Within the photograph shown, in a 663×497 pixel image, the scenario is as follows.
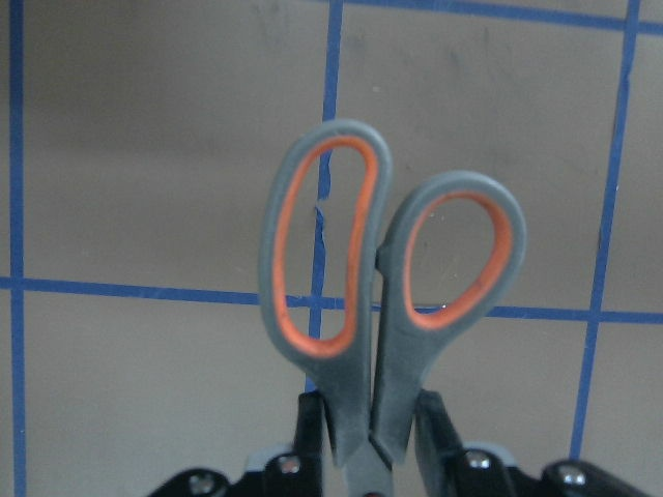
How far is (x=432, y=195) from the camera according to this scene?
5.38 inches

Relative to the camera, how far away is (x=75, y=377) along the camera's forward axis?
1.284 ft

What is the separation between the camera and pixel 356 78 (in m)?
0.38

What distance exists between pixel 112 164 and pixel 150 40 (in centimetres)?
9.8

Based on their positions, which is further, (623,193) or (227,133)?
(623,193)

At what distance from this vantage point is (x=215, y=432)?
404 mm

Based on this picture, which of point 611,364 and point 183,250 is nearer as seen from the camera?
point 183,250

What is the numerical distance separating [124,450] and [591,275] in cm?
42.0

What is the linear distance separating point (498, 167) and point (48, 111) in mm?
355

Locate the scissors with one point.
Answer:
(375, 343)

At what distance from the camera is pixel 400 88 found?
1.246 feet

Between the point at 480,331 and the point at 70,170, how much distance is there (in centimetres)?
35.5

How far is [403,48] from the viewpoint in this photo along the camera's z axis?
376mm

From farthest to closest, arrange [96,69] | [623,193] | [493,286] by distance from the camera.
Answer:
[623,193], [96,69], [493,286]

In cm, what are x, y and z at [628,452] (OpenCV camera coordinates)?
(26.6, 18.3, 43.1)

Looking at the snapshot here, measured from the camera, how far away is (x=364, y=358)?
14.0 centimetres

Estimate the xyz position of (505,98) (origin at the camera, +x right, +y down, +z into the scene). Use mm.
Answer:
(138, -121, 386)

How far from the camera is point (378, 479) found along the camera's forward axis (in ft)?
0.49
